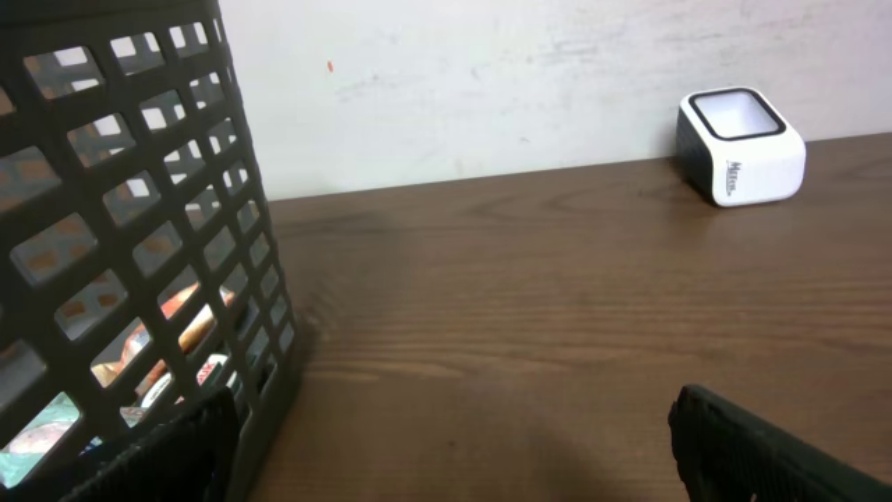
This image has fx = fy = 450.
1. My fingers vs the grey basket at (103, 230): how far apart, left to right?
Options: right: 119 millimetres | left: 119 millimetres
left: 119 millimetres
2. what depth is the grey basket at
Options: 96 millimetres | 155 millimetres
155 millimetres
3. As the gripper's camera sees it, which way, up or down, to aim at the grey basket?
Options: up | down
up
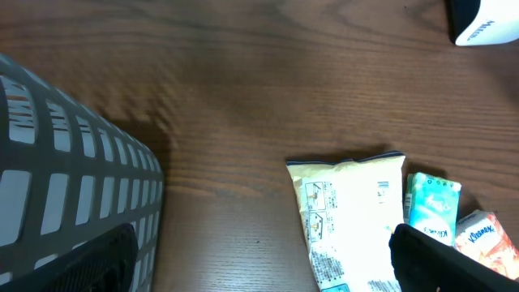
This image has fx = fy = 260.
4. My fingers vs the teal packet at (431, 202): how far apart, left to right?
Options: left: 192 millimetres | right: 192 millimetres
right: 192 millimetres
5. what depth is the teal packet at (431, 202) at
Options: 634 millimetres | 294 millimetres
294 millimetres
6. As the gripper's camera sees it, which way, up or down, to aim at the small orange-and-white snack packet at (483, 242)?
Options: down | up
down
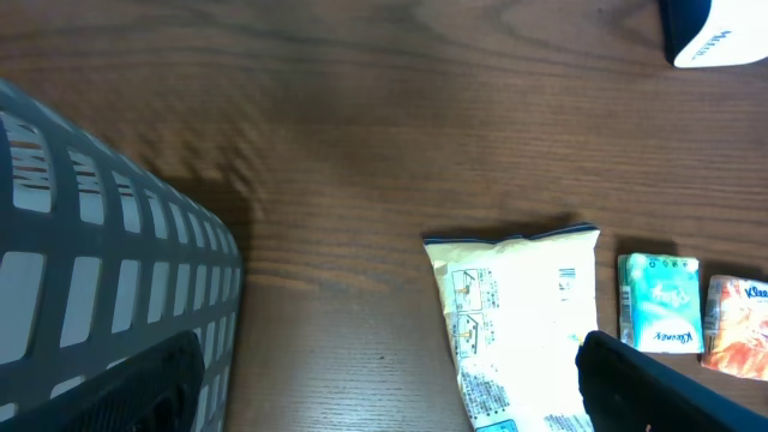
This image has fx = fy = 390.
7. My fingers vs the teal packet: how far apart, left to right?
Options: left: 207 millimetres | right: 207 millimetres
right: 207 millimetres
8. what depth is the teal packet at
Options: 291 millimetres | 496 millimetres
291 millimetres
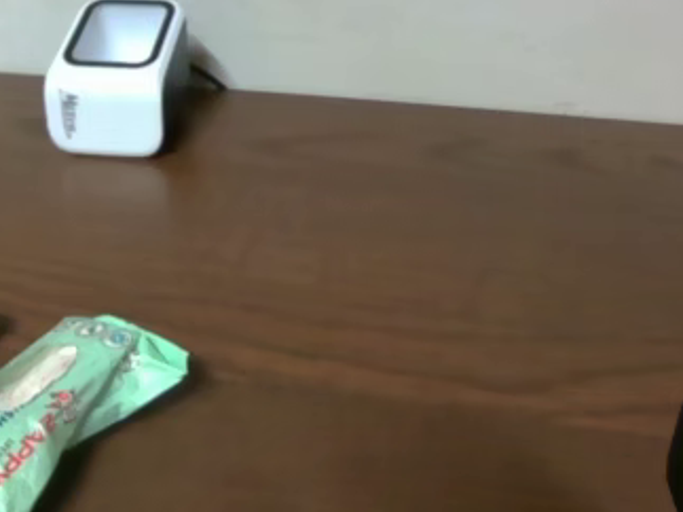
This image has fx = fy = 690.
9. My fingers vs the mint-green packet at (98, 367): how far apart, left to right?
Options: right: 90 millimetres | left: 90 millimetres
left: 90 millimetres
10. what depth is the mint-green packet at (98, 367) at
Options: 172 millimetres | 292 millimetres
292 millimetres
